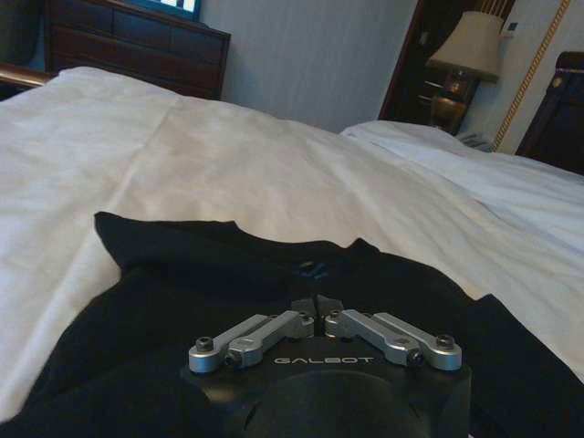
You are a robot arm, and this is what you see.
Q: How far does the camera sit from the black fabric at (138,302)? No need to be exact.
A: roughly 10 inches
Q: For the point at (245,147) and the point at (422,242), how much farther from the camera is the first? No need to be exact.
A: roughly 9 inches
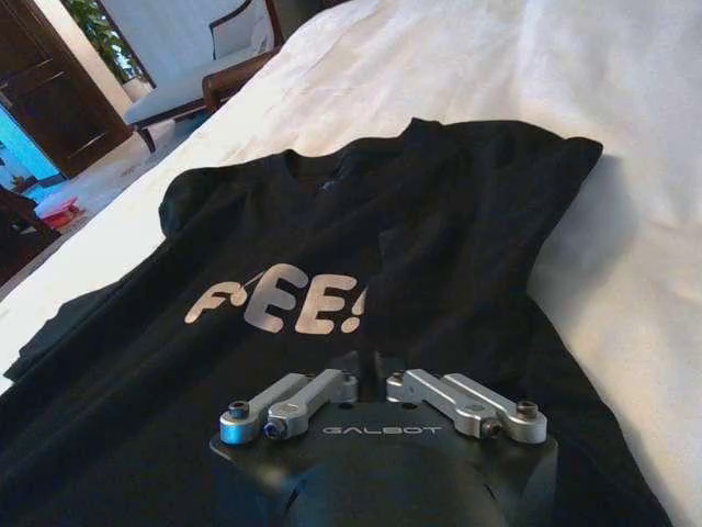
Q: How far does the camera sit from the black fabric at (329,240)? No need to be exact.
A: roughly 14 inches
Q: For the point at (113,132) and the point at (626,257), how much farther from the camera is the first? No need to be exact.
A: roughly 171 inches
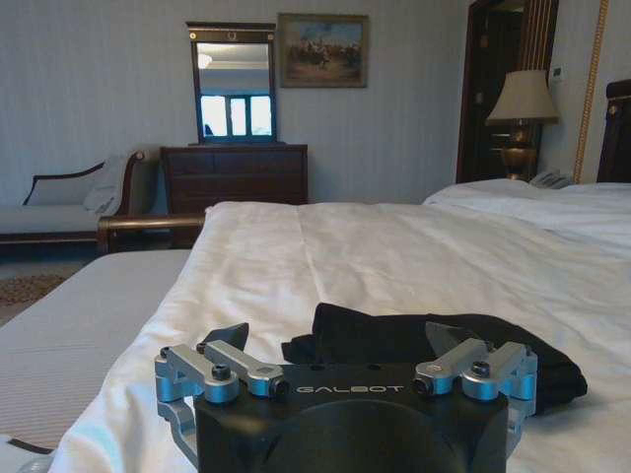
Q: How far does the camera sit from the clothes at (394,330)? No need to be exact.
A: roughly 20 inches
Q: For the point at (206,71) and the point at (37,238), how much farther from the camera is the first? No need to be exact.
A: roughly 21 inches
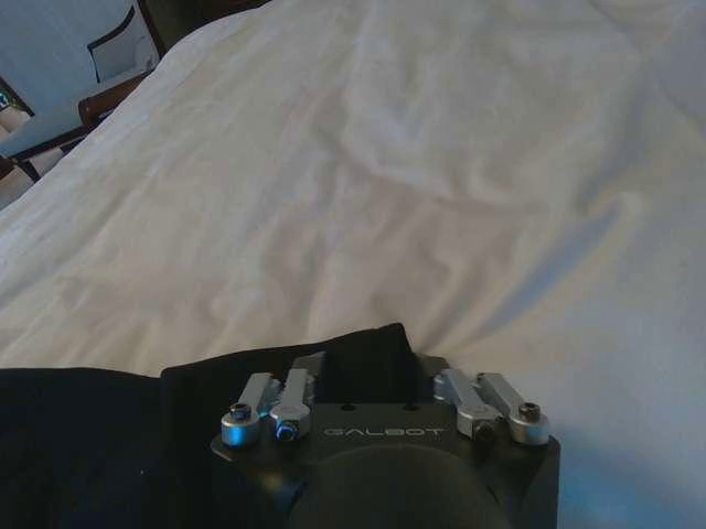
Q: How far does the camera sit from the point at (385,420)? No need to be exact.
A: roughly 5 inches
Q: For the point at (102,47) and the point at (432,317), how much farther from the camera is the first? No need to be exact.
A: roughly 119 inches
